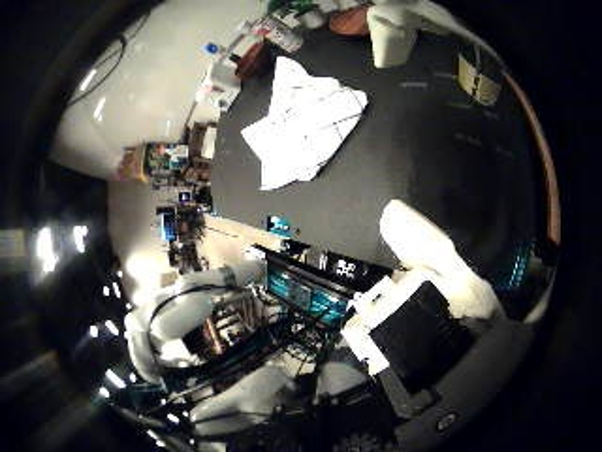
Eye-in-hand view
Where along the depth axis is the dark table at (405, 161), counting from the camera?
about 17.6cm
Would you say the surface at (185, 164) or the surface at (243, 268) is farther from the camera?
the surface at (185, 164)
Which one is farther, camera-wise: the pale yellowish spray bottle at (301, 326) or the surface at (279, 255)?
I can't find the pale yellowish spray bottle in this picture.
